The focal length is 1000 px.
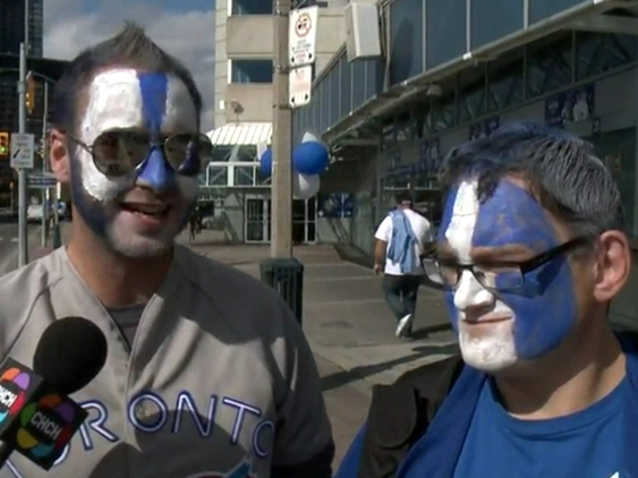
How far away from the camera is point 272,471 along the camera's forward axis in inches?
91.6

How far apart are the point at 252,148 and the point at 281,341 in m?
37.0

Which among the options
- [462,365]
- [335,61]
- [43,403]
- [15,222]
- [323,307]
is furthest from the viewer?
[15,222]

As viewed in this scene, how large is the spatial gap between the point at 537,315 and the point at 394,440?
14.7 inches

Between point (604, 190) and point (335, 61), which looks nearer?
point (604, 190)

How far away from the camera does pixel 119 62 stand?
2.23 metres

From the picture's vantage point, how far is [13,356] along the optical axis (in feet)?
6.83

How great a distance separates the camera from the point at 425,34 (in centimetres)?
1417

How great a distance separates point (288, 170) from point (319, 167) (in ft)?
12.5

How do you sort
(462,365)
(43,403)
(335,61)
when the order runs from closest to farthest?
(43,403) < (462,365) < (335,61)

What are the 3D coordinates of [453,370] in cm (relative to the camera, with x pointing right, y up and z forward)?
(27, -27, 204)

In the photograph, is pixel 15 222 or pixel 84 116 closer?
pixel 84 116

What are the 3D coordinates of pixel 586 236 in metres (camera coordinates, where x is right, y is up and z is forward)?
(0.48, 0.01, 1.83)

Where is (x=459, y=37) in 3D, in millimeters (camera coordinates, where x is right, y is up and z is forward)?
(1782, 2553, 12798)

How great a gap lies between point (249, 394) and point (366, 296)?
50.5 feet

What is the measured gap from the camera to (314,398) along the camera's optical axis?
2350 mm

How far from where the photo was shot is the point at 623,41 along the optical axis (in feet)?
38.9

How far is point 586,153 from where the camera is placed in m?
1.87

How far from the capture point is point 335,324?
13624mm

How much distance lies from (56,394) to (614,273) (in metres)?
1.03

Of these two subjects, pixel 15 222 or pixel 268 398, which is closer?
pixel 268 398

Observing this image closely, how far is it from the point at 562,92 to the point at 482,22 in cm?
158

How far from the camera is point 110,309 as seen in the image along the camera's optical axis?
85.8 inches
